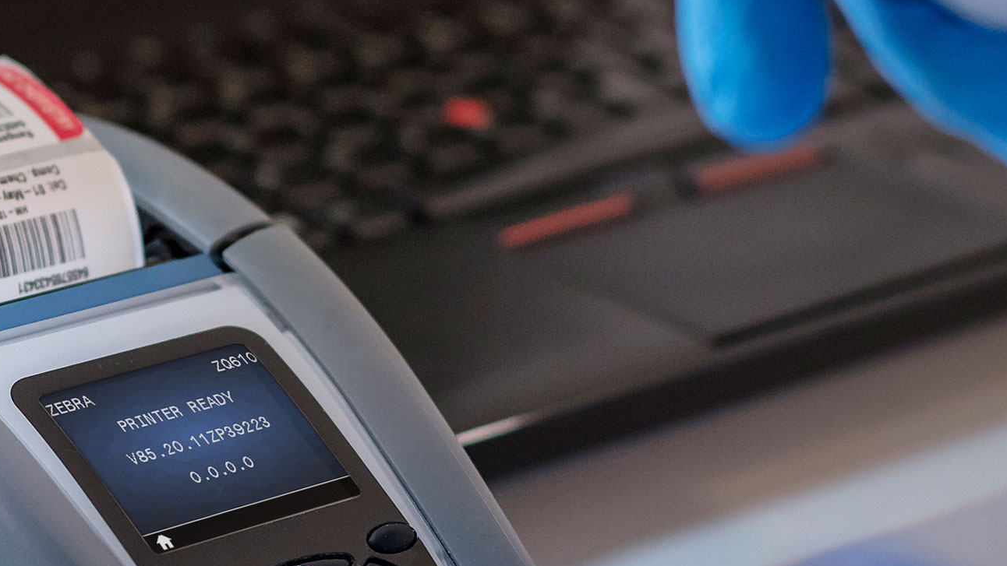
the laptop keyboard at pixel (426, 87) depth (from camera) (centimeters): 71.6
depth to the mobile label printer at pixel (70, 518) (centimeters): 50.6
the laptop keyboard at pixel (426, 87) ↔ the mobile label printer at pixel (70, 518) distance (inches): 9.0
